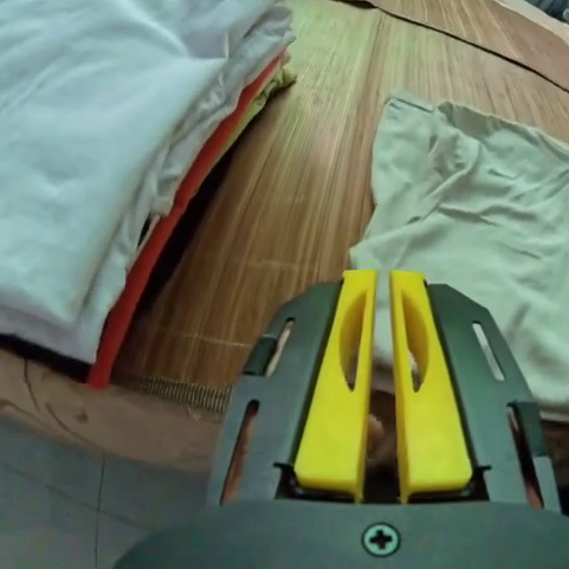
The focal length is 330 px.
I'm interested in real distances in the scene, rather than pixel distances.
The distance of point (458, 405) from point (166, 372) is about 23 cm.
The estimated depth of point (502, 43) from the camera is 62 cm.
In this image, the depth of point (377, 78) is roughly 46 cm.
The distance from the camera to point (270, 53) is 27 cm.
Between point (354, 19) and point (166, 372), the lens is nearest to point (166, 372).
